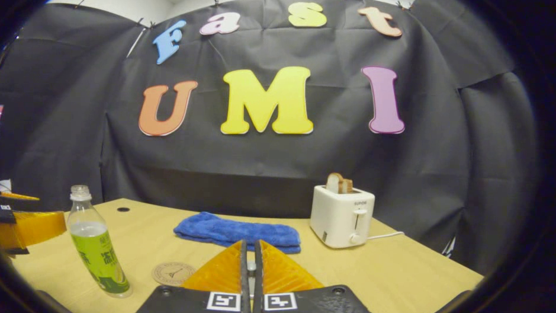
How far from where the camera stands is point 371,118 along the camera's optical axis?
2.072 ft

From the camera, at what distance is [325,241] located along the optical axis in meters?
0.46

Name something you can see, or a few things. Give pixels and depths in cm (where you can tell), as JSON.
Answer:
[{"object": "round coaster", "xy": [173, 273], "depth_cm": 26.1}, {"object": "bottle", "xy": [97, 252]}]

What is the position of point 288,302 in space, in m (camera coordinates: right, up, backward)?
(0.008, -0.072, -0.061)

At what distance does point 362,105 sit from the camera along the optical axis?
642 millimetres

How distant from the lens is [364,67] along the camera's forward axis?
2.102 ft

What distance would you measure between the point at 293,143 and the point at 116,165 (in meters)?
0.92

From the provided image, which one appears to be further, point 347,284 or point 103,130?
point 103,130

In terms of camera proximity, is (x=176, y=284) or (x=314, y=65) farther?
(x=314, y=65)

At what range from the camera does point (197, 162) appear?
702 mm

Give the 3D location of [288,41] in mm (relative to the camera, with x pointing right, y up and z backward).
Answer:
(67, 591, -732)

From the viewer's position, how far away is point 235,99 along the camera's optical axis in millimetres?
724

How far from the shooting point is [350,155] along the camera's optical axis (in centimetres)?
65.3

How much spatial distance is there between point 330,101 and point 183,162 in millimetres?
634

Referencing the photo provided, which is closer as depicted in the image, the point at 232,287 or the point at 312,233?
the point at 232,287

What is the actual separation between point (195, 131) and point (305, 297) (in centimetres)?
77.1

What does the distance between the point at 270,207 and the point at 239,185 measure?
0.478 ft

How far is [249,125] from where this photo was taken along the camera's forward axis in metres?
0.71
